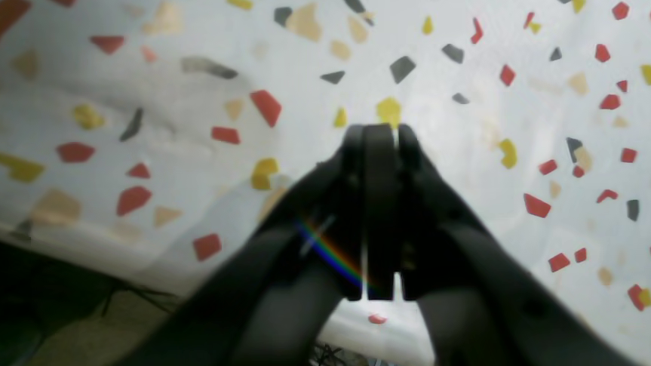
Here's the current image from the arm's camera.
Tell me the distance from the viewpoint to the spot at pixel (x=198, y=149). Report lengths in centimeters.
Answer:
approx. 15.5 centimeters
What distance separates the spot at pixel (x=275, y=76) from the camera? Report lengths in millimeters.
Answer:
approx. 162 millimeters
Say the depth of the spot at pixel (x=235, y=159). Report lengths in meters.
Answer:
approx. 0.158 meters
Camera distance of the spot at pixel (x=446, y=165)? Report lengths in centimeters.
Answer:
approx. 17.0 centimeters
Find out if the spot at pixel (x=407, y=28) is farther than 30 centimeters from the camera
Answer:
no
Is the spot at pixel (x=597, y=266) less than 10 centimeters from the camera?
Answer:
no
